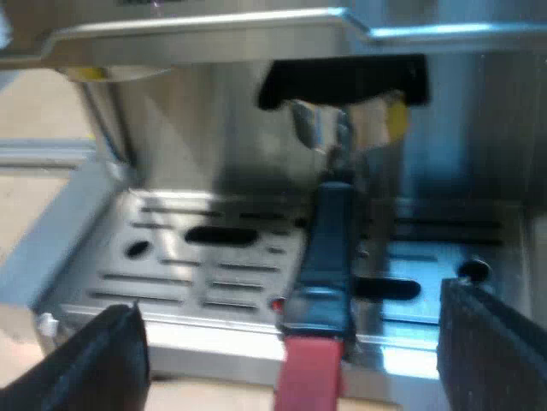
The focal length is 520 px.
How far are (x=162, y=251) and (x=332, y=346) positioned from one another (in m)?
0.208

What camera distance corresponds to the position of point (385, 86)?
233mm

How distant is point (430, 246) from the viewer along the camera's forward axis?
0.324 metres

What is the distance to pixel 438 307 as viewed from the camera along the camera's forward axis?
291 millimetres

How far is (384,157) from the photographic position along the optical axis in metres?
0.336

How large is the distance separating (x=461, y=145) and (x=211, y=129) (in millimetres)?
161

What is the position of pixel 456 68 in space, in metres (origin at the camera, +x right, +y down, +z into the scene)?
(0.094, -0.079, 0.284)

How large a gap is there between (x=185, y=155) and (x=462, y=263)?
0.660ft

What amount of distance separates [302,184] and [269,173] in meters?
0.025

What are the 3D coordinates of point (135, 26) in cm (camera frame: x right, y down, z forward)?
(-5.4, -7.0, 19.6)

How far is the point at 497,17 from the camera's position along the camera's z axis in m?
0.173

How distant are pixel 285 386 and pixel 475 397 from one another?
88 mm

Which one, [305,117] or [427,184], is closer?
[305,117]

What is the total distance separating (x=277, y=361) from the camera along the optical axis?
29.5cm

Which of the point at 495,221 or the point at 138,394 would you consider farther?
the point at 495,221

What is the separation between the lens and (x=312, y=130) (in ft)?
0.834

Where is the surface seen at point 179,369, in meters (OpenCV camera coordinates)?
(-0.063, 0.095, 0.323)

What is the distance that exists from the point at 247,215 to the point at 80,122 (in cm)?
33.2

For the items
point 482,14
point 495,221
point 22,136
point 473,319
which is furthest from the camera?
point 22,136

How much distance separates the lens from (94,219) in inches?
15.91

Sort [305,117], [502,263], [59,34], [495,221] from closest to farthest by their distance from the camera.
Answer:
1. [59,34]
2. [305,117]
3. [502,263]
4. [495,221]

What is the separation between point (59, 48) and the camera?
0.207 metres

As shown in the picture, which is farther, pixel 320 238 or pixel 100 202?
pixel 100 202
